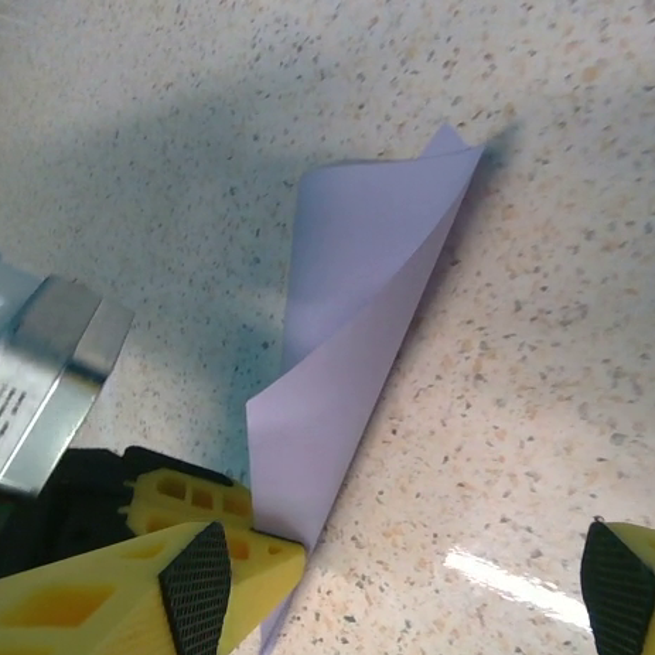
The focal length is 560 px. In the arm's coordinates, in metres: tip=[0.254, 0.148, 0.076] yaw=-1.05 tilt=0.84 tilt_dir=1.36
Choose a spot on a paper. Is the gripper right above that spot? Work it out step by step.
Paper: at (374, 222)
Where the gripper would land: (571, 486)
Gap right in the picture ≈ -0.067 m
Gap up in the picture ≈ 0.082 m
Picture right, in the arm's axes = (cos(yaw), sin(yaw)) = (cos(-1.05), sin(-1.05)) = (0.498, -0.867)
Picture up, in the arm's axes = (-sin(yaw), cos(yaw)) = (0.867, 0.498)
Move = gap right × picture right + gap up × picture up = -0.067 × (0.498, -0.867) + 0.082 × (0.867, 0.498) = (0.038, 0.099) m
Goal = tip + move = (0.254, 0.148) + (0.038, 0.099) = (0.292, 0.247) m
Length of the move = √(0.038² + 0.099²) = 0.106 m
Lined up (within 0.02 m)? 0.106 ≥ 0.02, so no
